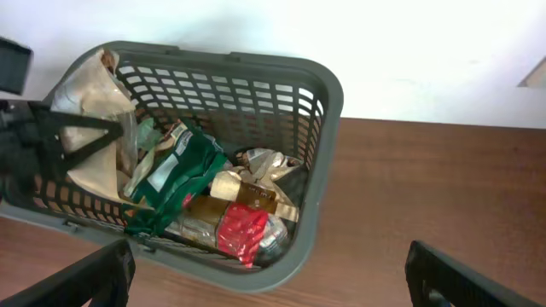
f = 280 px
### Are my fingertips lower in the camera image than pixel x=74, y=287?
No.

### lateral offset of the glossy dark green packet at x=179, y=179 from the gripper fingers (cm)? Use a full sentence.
The lateral move that lines the hand up with the glossy dark green packet at x=179, y=179 is 14.6 centimetres to the left.

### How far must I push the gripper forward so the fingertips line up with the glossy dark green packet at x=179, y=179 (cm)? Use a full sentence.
In the pointing direction, the distance still to close between the jaws and the glossy dark green packet at x=179, y=179 is 30.7 centimetres.

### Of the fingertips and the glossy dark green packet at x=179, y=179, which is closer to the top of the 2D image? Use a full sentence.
The glossy dark green packet at x=179, y=179 is closer to the top edge than the fingertips.

